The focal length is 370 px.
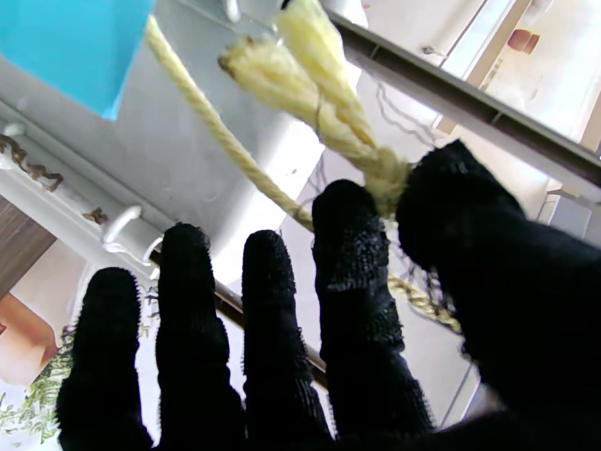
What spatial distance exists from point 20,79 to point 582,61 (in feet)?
2.437

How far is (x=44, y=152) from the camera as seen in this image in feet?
0.556

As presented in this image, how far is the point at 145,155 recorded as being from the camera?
172 mm

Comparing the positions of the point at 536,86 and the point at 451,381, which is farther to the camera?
the point at 536,86

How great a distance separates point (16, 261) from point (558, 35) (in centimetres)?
88.5

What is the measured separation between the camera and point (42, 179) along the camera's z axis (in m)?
0.164

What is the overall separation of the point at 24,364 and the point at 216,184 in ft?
1.577

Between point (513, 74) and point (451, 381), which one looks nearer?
point (451, 381)

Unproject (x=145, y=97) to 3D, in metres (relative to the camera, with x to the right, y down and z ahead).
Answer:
(-0.073, -0.060, 0.169)

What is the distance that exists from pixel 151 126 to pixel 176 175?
2.6 centimetres

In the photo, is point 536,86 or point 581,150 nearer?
point 581,150

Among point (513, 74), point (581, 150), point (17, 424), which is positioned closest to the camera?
point (581, 150)

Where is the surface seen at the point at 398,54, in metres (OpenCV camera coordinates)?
(0.037, -0.066, 0.151)

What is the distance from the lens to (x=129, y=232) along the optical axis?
6.39 inches

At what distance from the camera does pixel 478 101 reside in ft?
0.475

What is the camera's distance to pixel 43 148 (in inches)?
6.72

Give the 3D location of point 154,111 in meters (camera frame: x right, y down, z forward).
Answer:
(-0.068, -0.053, 0.169)

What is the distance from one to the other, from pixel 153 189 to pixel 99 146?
0.116 feet

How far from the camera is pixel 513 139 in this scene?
0.139m

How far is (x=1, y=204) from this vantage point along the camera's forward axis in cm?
42.2

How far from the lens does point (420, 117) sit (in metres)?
0.549

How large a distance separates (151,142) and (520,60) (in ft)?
2.045

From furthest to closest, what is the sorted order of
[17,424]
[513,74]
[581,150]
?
[513,74]
[17,424]
[581,150]
